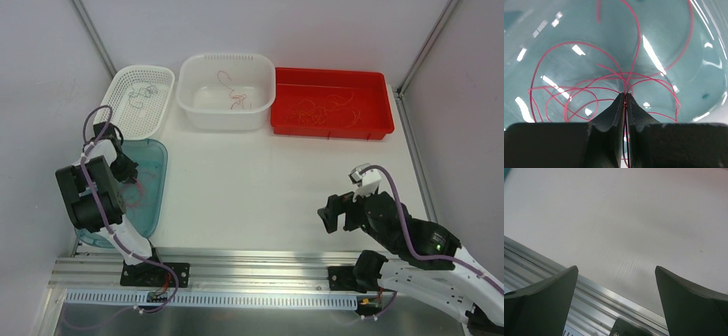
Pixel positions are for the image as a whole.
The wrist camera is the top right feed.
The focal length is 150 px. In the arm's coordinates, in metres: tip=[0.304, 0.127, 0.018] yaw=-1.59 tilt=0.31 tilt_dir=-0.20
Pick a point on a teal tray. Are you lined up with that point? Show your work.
Teal tray: at (686, 31)
Where the gripper would land: (624, 90)
Offset right in the image ≈ 0.053 m
Offset up in the image ≈ 0.061 m
Image right, in the arm's axes = (cos(yaw), sin(yaw)) = (cos(-1.59), sin(-1.59)) = (-0.019, -1.000)
Image up, in the arm's axes = (-sin(yaw), cos(yaw)) = (1.000, -0.019)
Move = offset right * image right + offset up * image up = 0.053 * (-0.019, -1.000) + 0.061 * (1.000, -0.019) = (0.060, -0.054) m
Goal = tip + move = (0.304, 0.127) + (0.060, -0.054) = (0.364, 0.073) m
Length of the move = sqrt(0.060^2 + (-0.054)^2) = 0.081 m
Lined up (within 0.02 m)? 0.081 >= 0.02, so no
